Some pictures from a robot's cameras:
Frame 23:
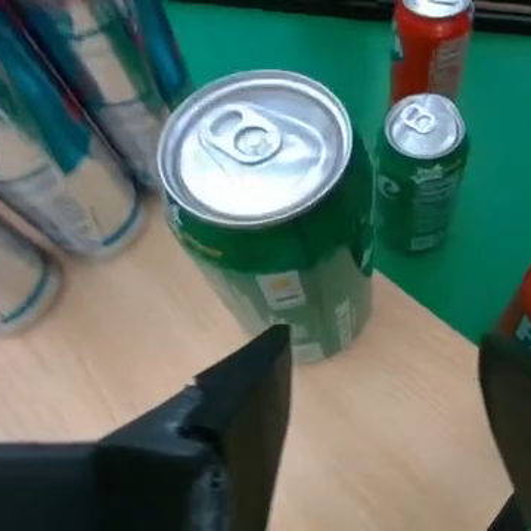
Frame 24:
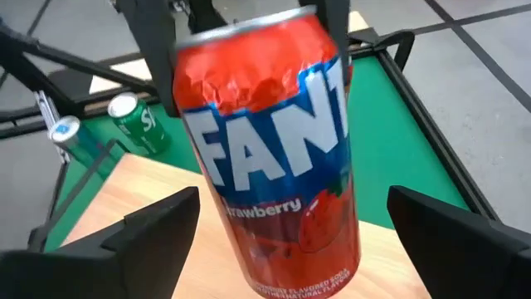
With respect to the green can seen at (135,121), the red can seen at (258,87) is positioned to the right in the frame.
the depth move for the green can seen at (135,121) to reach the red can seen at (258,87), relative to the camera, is closer
